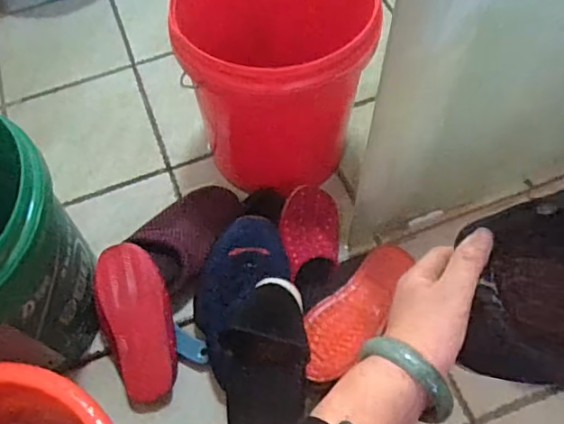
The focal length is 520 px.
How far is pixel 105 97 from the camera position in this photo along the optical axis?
1083mm

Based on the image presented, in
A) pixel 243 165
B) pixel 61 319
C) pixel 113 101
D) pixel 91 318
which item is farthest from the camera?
pixel 113 101

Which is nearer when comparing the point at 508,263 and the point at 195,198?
the point at 508,263

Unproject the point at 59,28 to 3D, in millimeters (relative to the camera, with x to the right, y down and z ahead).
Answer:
(-538, -442, 1193)

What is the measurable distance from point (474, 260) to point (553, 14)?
1.172ft

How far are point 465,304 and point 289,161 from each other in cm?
58.5

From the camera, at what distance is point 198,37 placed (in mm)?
739

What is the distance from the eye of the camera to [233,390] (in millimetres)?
774

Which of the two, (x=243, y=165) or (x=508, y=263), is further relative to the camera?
(x=243, y=165)

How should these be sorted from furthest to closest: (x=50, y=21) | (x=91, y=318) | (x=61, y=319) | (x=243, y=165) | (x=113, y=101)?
1. (x=50, y=21)
2. (x=113, y=101)
3. (x=243, y=165)
4. (x=91, y=318)
5. (x=61, y=319)

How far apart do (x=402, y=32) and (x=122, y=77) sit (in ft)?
2.595

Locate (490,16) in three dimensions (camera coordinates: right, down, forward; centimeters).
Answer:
(21.2, -20.0, 54.2)

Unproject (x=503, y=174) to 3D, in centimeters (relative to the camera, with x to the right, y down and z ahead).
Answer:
(37.4, -6.5, 92.5)

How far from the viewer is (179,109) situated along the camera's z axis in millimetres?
1076

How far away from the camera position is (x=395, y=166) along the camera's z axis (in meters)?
0.731

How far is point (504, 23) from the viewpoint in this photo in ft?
1.844

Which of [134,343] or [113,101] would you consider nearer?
[134,343]

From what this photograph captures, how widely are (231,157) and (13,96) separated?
1.841 ft

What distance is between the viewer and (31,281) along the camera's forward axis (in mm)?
621

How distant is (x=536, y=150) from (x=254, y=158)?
1.524ft

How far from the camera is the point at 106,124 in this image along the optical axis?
41.77 inches

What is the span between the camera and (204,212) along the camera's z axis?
929 millimetres

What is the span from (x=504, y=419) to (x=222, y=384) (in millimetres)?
420
